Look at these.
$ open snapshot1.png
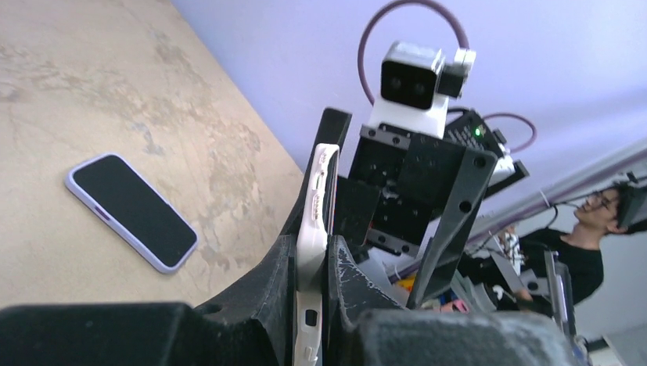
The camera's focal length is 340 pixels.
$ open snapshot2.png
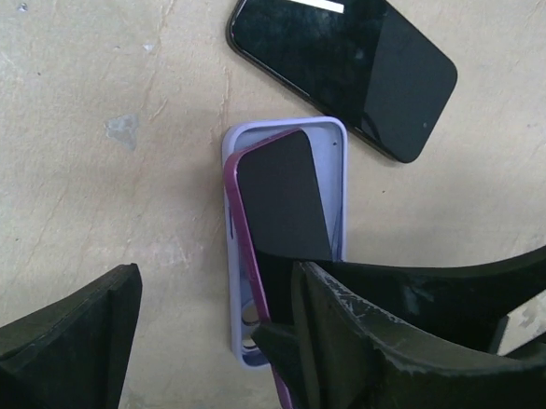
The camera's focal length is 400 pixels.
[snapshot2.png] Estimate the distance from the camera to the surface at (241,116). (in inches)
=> 8.5 inches
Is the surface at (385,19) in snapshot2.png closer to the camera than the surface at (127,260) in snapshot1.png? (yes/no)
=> Yes
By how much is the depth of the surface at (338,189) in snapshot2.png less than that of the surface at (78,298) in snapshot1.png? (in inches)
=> 2.1 inches
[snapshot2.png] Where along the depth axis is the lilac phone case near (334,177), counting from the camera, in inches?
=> 9.8 inches
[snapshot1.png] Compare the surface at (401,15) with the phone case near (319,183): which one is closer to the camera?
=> The phone case near (319,183)
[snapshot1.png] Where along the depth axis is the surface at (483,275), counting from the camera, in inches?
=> 56.3 inches
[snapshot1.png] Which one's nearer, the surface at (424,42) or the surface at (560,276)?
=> The surface at (560,276)
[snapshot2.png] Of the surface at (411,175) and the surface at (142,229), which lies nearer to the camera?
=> The surface at (142,229)
